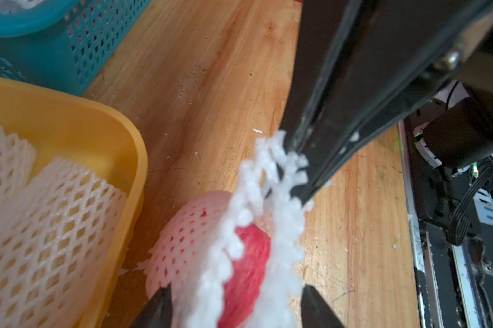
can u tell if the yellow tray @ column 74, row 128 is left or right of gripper left
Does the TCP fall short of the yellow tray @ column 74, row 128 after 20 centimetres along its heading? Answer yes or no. no
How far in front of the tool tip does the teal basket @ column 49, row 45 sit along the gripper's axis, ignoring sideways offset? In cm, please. 12
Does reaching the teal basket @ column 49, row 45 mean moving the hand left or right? left
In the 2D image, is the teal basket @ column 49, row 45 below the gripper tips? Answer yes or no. no
